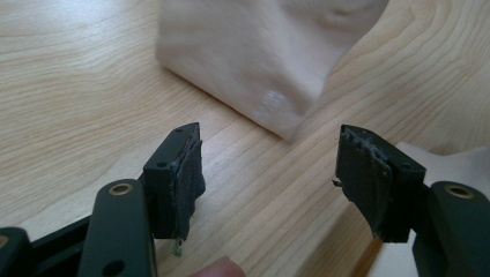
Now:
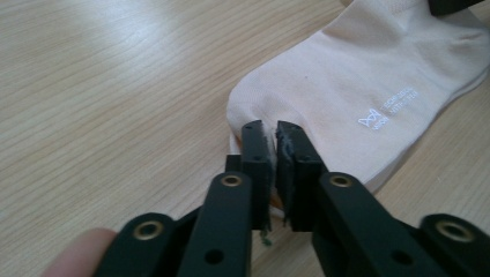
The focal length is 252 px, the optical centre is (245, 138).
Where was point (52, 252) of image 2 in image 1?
out of view
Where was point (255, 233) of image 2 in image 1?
on the gripper
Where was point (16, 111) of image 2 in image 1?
out of view
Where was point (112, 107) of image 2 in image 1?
out of view
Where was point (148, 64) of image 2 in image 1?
hidden
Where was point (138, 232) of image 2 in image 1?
on the gripper
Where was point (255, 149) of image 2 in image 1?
on the gripper
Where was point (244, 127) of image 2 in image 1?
on the gripper
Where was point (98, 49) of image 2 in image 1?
[45, 200]
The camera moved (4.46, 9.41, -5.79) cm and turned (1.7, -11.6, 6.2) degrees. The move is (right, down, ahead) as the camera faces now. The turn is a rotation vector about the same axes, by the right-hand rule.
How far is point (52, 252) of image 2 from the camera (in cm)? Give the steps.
In image 1: out of view, so can't triangulate
Depth by eye ≈ 10.6 cm
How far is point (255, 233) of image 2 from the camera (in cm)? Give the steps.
In image 1: it moves with the camera, so can't triangulate
Depth by eye ≈ 11.1 cm
